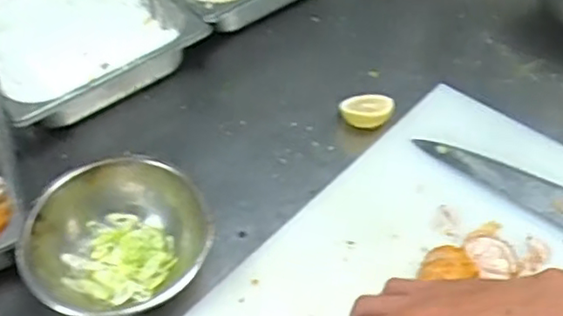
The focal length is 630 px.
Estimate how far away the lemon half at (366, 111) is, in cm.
73.2
